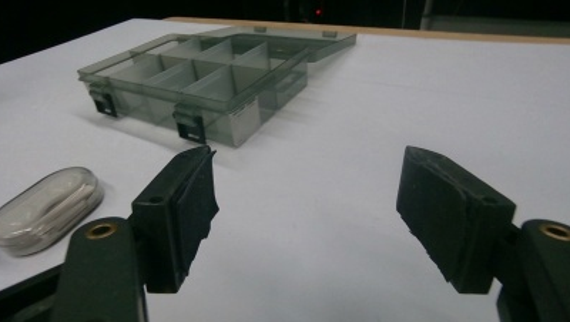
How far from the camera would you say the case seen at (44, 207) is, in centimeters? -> 18.8cm
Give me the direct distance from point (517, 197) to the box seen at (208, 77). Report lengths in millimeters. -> 236mm
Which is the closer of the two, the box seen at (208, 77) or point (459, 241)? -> Point (459, 241)
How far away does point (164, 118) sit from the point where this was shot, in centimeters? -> 27.1cm
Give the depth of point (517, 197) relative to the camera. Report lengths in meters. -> 0.186m
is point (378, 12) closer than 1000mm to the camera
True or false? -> False
